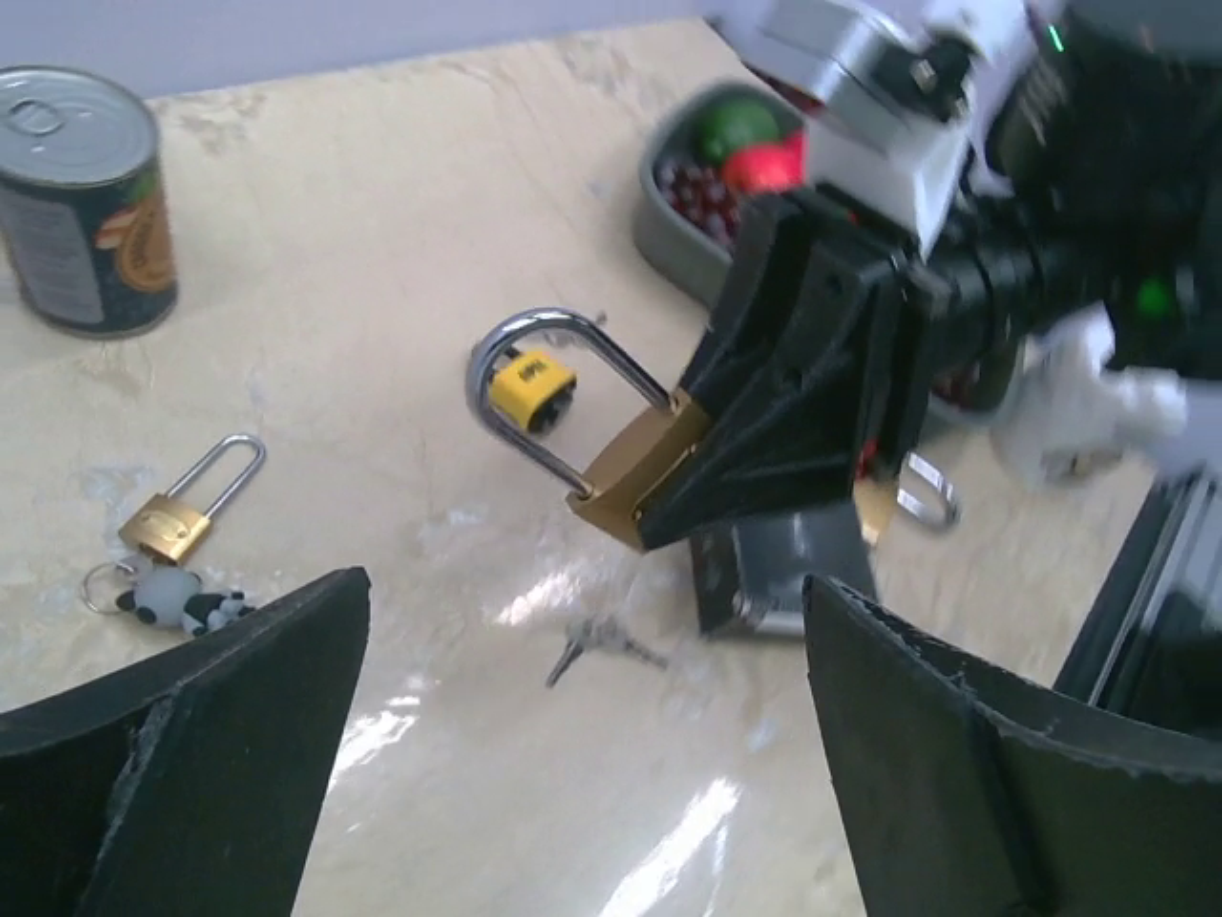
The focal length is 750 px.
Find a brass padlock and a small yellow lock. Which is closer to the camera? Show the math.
Brass padlock: pixel (167, 530), depth ≈ 34.8 cm
Small yellow lock: pixel (531, 386), depth ≈ 45.4 cm
Comparison: 34.8 < 45.4
Answer: brass padlock
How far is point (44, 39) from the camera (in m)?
0.425
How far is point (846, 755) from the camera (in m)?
0.119
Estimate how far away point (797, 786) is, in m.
0.423
